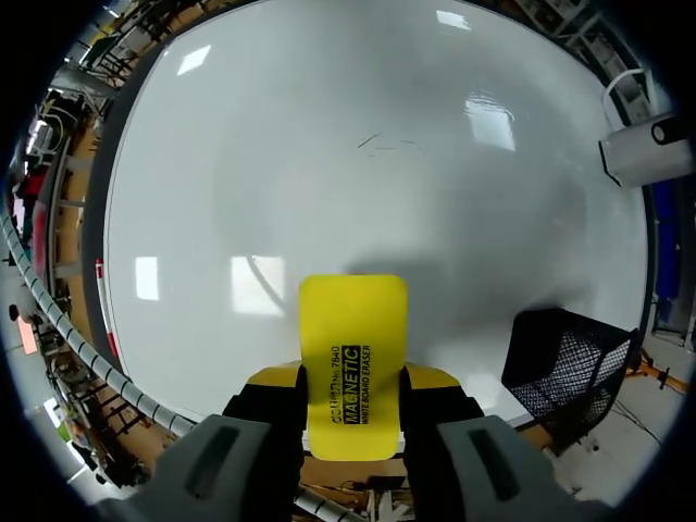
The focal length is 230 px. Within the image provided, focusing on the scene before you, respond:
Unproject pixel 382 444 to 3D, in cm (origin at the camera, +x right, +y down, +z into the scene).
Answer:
(1.4, 8.8, 8.8)

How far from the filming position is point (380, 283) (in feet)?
0.313

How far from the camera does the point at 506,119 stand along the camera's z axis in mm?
143

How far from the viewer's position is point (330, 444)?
88 mm

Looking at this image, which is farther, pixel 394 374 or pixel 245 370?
pixel 245 370

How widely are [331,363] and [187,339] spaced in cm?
16.4

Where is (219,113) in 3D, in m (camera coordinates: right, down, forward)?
(-0.126, -0.143, 0.151)

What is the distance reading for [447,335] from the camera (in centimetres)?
15.7

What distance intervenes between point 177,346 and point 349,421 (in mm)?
187

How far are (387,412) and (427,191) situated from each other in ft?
0.460

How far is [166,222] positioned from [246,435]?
20.3 centimetres

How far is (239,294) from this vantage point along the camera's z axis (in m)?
0.160

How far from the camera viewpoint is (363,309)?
0.094 metres

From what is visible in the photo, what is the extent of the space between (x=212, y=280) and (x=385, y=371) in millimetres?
149

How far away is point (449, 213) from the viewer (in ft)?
0.497

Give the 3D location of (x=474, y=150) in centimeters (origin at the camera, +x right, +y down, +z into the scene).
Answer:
(9.7, -9.2, 14.7)

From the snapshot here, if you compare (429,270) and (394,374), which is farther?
(429,270)

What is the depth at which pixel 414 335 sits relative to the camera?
157 mm

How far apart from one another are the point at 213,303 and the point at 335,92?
7.86 inches

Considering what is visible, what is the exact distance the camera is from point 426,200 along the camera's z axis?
15.1 cm
